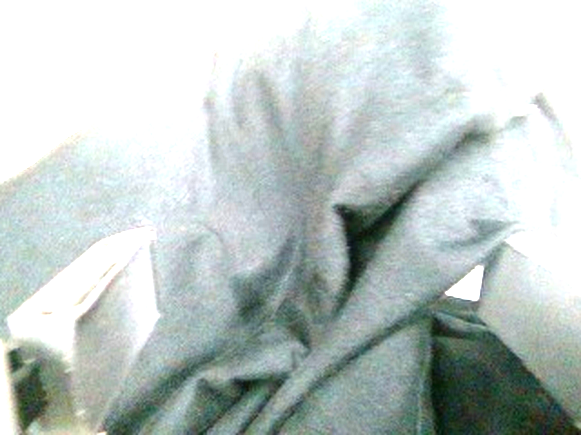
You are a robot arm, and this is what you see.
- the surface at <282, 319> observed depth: 13 centimeters
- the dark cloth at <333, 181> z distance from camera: 10 centimeters
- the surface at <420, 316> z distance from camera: 9 centimeters
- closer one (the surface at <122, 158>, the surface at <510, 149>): The surface at <510, 149>
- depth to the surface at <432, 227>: 10 centimeters
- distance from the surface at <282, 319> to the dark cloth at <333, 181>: 5 centimeters
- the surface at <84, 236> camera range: 13 centimeters
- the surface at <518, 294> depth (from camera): 8 centimeters
